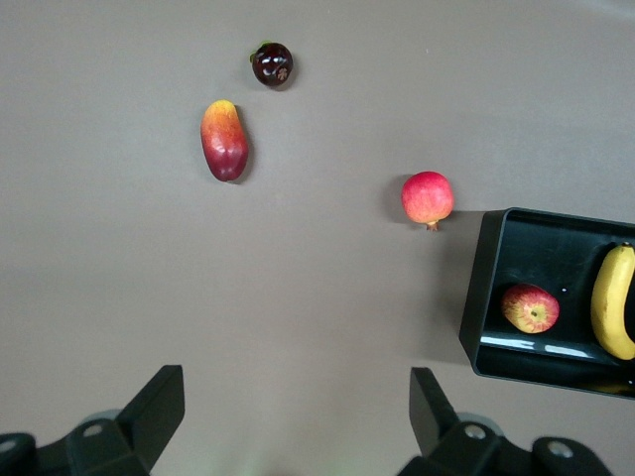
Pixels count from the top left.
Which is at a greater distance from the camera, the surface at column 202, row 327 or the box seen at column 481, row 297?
The surface at column 202, row 327.
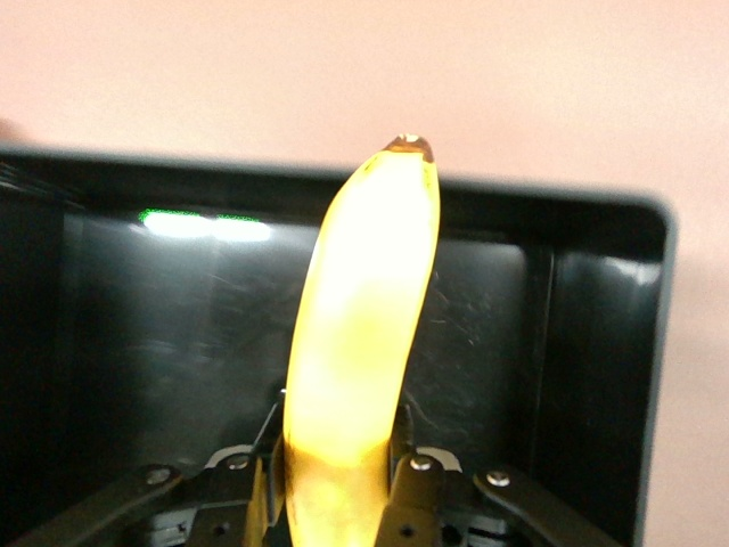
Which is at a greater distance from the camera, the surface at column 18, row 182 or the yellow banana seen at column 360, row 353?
The surface at column 18, row 182.
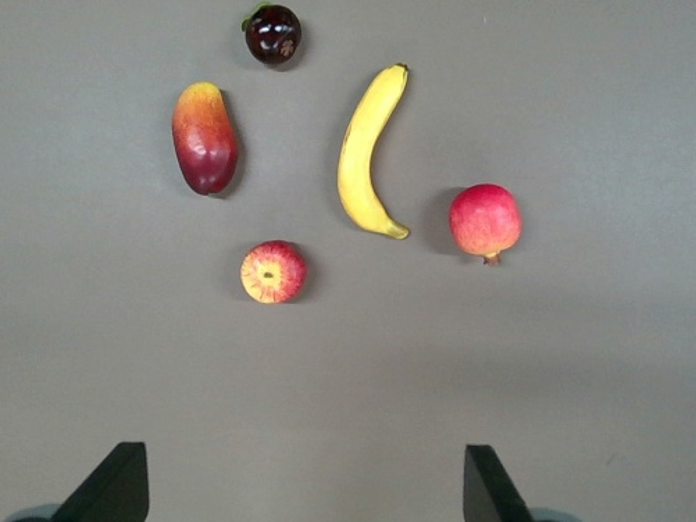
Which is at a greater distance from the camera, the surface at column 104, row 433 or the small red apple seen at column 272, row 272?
The surface at column 104, row 433.
